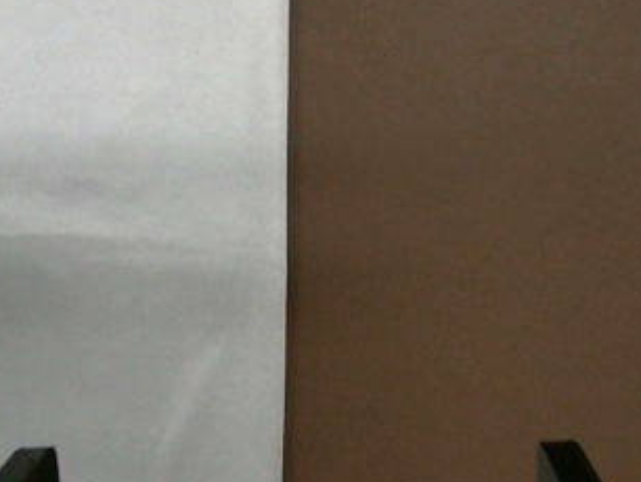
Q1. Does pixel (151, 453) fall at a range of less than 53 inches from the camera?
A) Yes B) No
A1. A

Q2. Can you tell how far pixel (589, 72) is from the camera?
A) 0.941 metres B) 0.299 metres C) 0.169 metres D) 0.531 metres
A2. D

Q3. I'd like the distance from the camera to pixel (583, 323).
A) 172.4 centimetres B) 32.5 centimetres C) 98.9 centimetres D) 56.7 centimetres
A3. D

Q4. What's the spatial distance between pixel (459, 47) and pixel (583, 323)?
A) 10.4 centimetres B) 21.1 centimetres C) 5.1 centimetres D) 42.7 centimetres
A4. B

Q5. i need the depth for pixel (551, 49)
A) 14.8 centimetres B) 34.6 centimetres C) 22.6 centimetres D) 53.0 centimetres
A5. D

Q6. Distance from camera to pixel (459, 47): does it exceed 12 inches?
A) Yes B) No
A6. A

